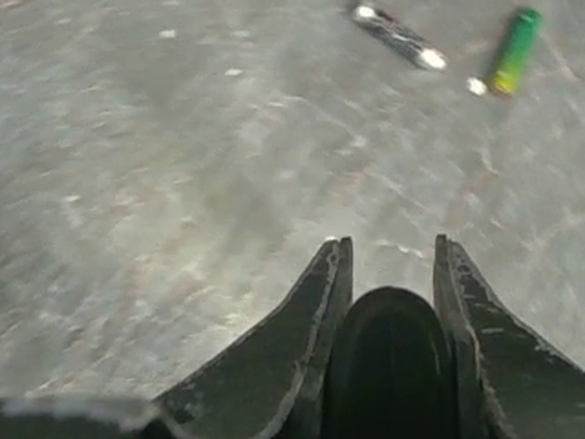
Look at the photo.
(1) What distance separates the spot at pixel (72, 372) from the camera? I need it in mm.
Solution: It's 262 millimeters away.
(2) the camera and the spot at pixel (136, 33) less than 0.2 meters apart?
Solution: No
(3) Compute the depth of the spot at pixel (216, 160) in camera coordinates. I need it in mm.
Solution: Roughly 282 millimeters from the viewpoint.
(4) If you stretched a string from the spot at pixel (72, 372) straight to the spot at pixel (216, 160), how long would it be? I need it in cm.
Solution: I'd say 8.3 centimeters.
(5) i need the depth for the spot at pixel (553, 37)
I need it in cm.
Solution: Estimated at 35.6 centimeters.
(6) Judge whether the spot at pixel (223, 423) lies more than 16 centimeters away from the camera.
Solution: No
